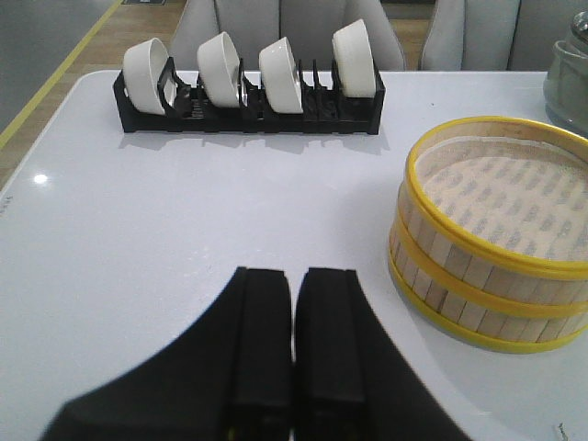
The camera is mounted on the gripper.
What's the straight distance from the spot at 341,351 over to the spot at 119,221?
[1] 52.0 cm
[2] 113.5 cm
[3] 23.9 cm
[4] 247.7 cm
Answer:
[1]
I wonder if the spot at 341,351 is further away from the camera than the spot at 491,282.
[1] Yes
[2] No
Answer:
[2]
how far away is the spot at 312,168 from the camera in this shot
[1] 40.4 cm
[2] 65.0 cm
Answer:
[2]
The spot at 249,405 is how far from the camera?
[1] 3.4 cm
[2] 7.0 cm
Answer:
[2]
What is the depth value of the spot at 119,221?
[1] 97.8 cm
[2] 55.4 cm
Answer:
[2]
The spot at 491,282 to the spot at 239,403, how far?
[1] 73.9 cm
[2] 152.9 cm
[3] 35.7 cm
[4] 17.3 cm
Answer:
[3]
